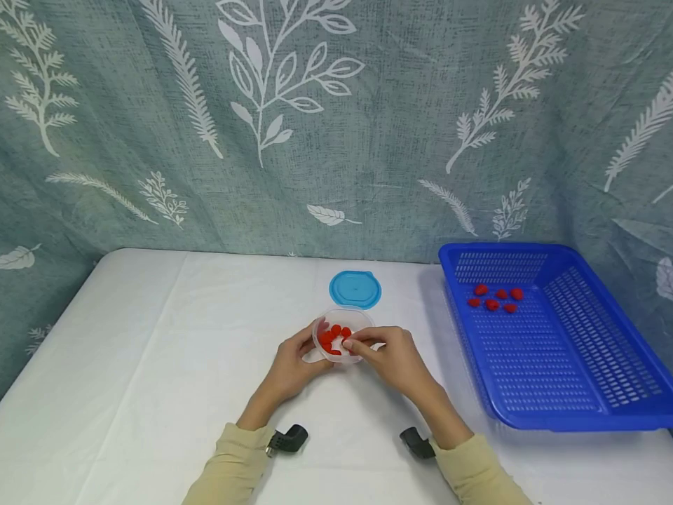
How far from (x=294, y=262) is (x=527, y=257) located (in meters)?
0.46

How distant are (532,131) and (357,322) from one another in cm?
43.2

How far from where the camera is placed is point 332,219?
62.9 cm

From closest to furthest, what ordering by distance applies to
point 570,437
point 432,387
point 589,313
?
point 432,387
point 570,437
point 589,313

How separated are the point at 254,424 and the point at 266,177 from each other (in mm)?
401

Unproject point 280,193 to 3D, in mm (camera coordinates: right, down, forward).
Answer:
(-94, -111, 583)

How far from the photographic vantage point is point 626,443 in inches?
20.38

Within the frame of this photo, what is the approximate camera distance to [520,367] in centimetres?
58.5

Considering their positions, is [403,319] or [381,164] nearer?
[381,164]

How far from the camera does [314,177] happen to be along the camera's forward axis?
552 millimetres

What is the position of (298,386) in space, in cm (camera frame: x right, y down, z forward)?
(-5.7, 22.1, 51.5)

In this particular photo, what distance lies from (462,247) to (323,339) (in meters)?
0.32

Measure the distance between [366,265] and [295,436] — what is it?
380mm

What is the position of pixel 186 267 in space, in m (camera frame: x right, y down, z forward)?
(-0.308, 0.034, 0.710)

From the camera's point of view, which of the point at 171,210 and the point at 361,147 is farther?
the point at 171,210

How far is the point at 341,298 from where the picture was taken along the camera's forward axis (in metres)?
0.67

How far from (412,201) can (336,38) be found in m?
0.30

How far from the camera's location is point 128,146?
525 millimetres

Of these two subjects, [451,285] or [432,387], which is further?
[451,285]

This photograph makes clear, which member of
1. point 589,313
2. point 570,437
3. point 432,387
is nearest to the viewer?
point 432,387

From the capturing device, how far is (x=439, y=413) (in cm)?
42.6

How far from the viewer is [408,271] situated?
29.01 inches

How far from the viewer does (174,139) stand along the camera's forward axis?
1.675 ft
